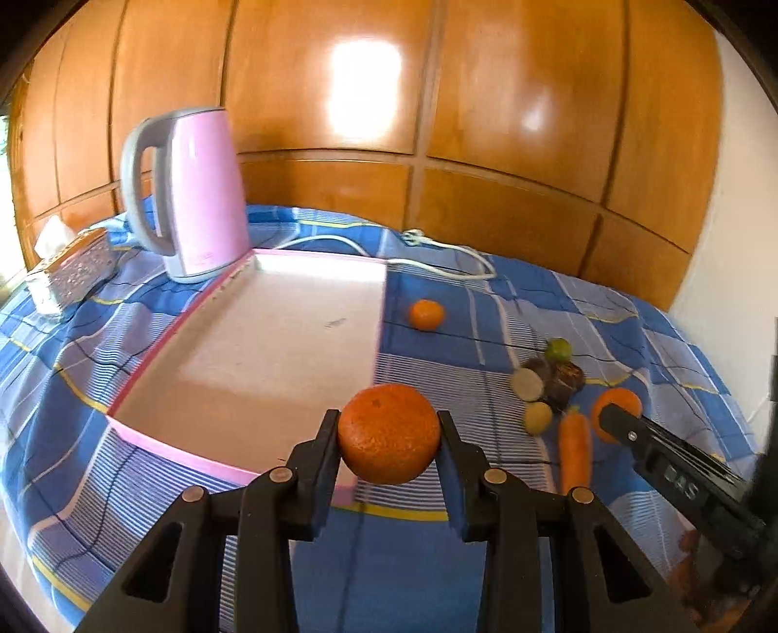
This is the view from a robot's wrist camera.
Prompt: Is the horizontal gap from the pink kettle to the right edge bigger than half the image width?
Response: yes

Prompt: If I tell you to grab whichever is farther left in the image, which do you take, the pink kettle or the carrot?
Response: the pink kettle

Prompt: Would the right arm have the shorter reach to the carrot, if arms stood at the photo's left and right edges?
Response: yes

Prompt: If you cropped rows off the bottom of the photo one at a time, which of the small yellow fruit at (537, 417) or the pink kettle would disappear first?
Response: the small yellow fruit

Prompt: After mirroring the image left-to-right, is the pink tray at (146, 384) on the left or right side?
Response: right

